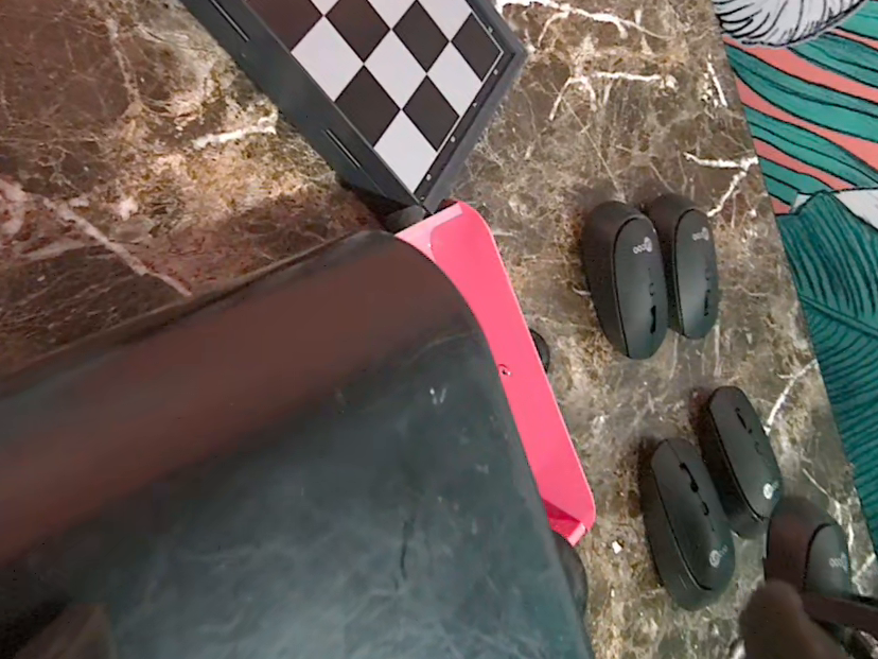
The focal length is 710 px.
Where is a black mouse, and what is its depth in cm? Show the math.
Location: (678, 495)
Edge pixels: (647, 534), (722, 511)
Span in the image = √((722 - 647)² + (534 - 511)²) = 78 px
Actual span ≈ 4.9 cm
Distance = focal length · actual span / span in the image = 710 · 4.9 / 78 = 44.6 cm
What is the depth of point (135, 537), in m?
0.106
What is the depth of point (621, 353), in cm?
45.2
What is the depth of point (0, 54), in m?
0.276
